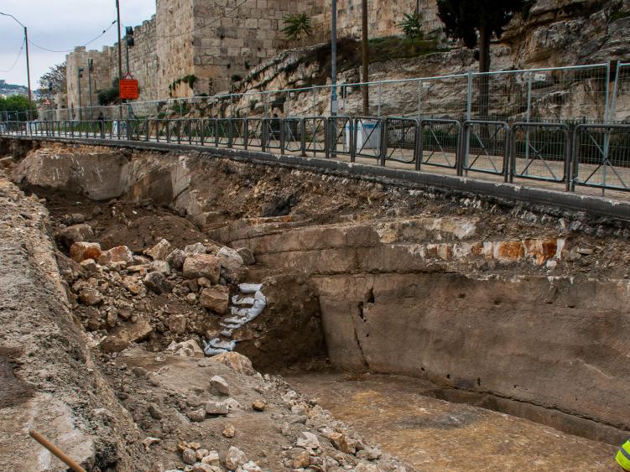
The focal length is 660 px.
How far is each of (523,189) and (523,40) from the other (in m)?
12.8

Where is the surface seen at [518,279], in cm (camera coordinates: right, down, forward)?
(258, 55, 840)

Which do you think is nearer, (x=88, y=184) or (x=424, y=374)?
(x=424, y=374)

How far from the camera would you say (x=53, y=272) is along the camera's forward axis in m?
8.80

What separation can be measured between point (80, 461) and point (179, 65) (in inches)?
1356

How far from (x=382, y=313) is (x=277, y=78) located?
20.7 m

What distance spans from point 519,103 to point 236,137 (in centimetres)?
746

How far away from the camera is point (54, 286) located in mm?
7783

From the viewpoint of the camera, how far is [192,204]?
1600 cm

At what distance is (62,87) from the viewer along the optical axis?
6920 cm

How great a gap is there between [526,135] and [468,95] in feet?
8.90

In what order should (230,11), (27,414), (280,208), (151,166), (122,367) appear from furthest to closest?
(230,11)
(151,166)
(280,208)
(122,367)
(27,414)

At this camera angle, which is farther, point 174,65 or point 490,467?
point 174,65

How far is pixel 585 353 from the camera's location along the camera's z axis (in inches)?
304

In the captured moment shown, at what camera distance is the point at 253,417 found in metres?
6.33

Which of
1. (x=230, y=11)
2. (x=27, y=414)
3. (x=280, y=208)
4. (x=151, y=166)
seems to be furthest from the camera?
(x=230, y=11)

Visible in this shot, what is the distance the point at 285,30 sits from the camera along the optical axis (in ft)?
110

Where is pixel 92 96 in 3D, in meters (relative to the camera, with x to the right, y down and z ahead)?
(-18.52, -11.60, 55.04)

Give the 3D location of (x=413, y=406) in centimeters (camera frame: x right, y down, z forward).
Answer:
(129, 222, 864)

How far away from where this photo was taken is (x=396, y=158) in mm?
12186

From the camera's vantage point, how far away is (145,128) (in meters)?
22.1

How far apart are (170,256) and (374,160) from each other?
4.41 m

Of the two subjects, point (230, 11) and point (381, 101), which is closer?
point (381, 101)
